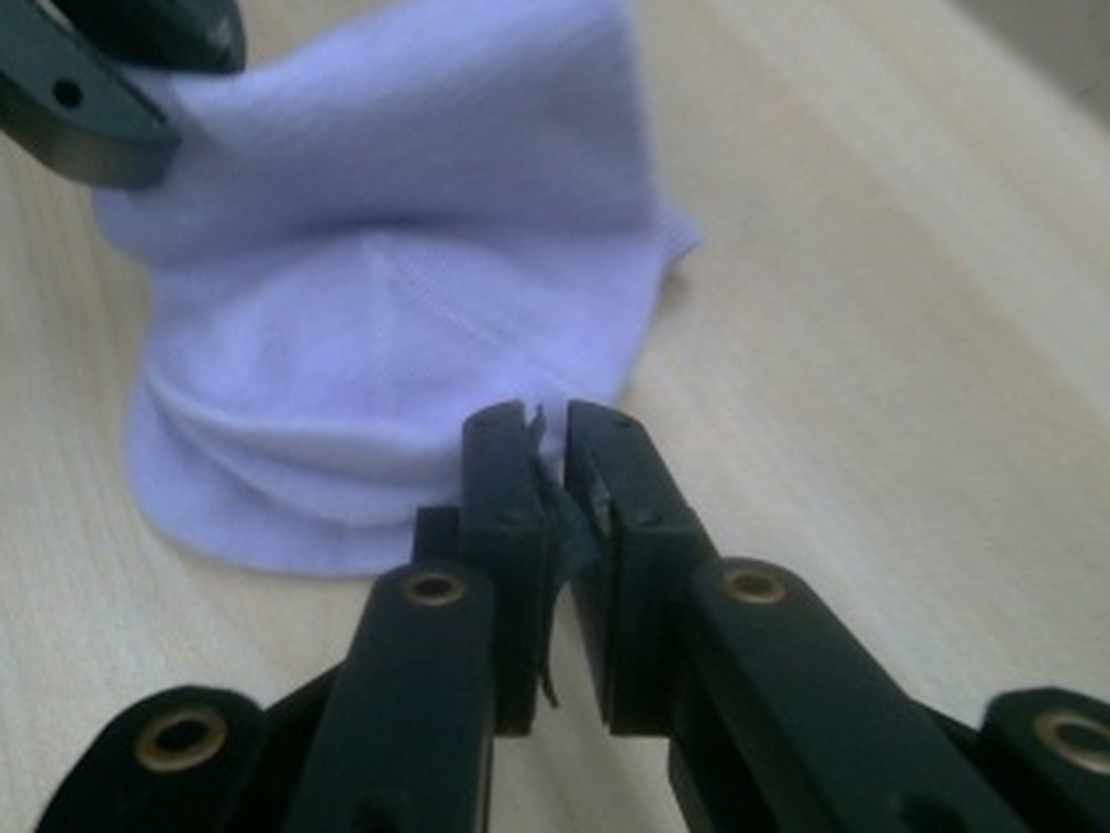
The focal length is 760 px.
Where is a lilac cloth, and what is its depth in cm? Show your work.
Pixel: (407, 236)
Opposite edges: (143, 358), (664, 204)
Span in pixels = sqrt((664 - 143)**2 + (358 - 204)**2) = 543 px
Real span ~ 9.0 cm
Depth = focal length * real span / span in pixels = 760 * 9.0 / 543 = 12.6 cm
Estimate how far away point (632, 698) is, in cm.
7.0
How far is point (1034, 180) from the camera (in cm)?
13.7
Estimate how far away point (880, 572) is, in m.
0.116
